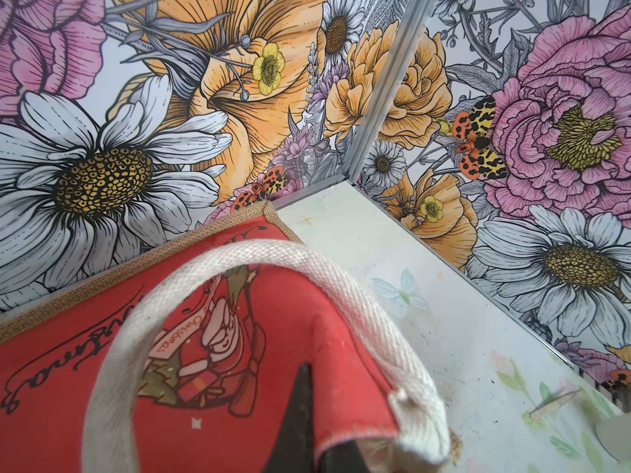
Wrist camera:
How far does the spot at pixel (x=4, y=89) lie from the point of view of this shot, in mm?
217 millimeters.
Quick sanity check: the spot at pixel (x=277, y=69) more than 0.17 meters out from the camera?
Yes.
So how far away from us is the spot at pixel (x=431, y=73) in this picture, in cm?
56 centimeters.
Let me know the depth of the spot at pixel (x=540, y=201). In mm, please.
523 millimeters.
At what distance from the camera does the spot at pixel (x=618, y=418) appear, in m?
0.42 meters.
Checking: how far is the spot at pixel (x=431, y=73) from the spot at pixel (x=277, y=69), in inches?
14 inches.
